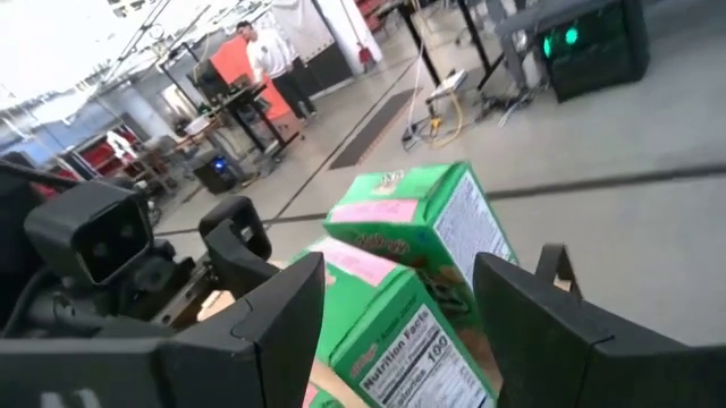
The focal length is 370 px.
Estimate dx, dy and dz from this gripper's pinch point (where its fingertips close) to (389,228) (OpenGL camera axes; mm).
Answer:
(-1, 9, -52)

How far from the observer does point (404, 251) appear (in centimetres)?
16.8

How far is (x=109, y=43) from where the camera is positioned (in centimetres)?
468.3

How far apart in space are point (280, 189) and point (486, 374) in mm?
3633

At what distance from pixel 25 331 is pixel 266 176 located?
4164 mm

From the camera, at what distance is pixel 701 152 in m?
1.525

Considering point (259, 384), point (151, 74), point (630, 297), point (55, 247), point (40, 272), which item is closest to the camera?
point (259, 384)

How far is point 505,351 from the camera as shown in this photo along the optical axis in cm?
8.7

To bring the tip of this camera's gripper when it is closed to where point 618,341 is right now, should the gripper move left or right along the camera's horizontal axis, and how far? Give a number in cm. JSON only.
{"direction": "right", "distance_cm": 2.9}

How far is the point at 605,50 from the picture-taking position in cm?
219.5

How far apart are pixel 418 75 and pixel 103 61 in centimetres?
400.7

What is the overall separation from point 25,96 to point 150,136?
4.292 feet

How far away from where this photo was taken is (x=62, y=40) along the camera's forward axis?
4355mm

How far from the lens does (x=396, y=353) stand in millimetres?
132

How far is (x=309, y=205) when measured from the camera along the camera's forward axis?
119.92 inches

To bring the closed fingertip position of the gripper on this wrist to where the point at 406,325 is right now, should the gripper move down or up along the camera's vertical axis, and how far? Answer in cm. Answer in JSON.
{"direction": "down", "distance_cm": 2.5}

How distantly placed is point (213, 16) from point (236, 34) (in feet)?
2.445

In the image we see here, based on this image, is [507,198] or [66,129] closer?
[507,198]

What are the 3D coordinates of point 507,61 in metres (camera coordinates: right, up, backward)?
(1.104, 1.142, -2.886)

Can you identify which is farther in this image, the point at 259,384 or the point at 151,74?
the point at 151,74

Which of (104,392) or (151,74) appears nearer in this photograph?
(104,392)

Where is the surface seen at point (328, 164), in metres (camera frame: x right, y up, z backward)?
(-0.385, 0.404, -3.600)

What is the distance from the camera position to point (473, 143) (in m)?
2.601

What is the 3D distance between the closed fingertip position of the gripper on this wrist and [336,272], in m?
0.049

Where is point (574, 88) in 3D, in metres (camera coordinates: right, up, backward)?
(1.357, 0.770, -2.392)

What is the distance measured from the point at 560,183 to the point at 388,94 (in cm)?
297.5

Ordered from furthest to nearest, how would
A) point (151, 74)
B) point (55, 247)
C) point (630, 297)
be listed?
point (151, 74)
point (630, 297)
point (55, 247)
